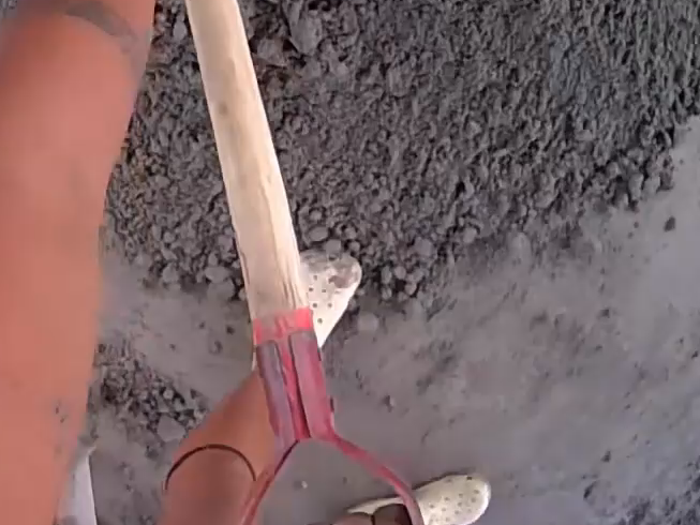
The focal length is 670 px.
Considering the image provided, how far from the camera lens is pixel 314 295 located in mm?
1051

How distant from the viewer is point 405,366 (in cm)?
115.8

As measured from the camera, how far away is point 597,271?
1.092 m

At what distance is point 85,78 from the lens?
9.54 inches

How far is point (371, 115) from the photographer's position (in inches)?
33.53

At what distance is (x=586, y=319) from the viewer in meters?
1.126

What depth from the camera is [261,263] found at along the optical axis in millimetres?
376

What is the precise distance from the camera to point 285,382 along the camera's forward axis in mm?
364
